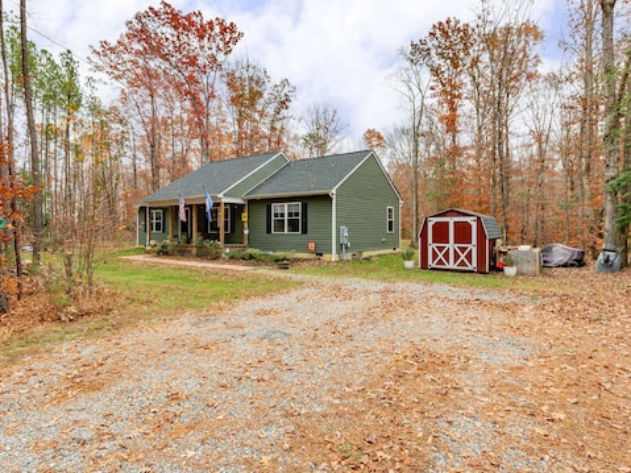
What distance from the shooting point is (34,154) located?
980cm

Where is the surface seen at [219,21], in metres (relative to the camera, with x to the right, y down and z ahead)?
(-6.33, -13.95, 22.39)

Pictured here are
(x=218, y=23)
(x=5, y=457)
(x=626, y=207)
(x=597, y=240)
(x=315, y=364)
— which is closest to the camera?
(x=5, y=457)

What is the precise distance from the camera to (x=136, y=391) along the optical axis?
3508 millimetres

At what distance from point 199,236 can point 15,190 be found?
34.6 ft

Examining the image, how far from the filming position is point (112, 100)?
23.0m

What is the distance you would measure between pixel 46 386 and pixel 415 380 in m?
3.98

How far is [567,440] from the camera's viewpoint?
10.1 ft

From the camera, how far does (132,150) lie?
2627cm

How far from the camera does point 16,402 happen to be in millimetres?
3179

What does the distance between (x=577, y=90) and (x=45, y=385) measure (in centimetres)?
2201

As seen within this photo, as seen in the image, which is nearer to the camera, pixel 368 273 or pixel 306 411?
pixel 306 411

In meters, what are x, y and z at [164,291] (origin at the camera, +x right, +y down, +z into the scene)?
(-3.83, 1.38, 8.60)

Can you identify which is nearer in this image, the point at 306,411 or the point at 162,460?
the point at 162,460

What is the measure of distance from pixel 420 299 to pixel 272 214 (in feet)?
30.4

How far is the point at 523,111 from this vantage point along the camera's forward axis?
20.1m

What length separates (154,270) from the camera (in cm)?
1238

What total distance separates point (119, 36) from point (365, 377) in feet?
83.8

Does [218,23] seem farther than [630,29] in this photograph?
Yes

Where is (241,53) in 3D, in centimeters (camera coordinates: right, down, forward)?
(-556, -1354, 2571)

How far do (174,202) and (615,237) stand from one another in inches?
688

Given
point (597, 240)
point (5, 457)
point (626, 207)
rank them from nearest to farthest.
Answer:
point (5, 457) → point (626, 207) → point (597, 240)

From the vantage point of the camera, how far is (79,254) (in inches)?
272
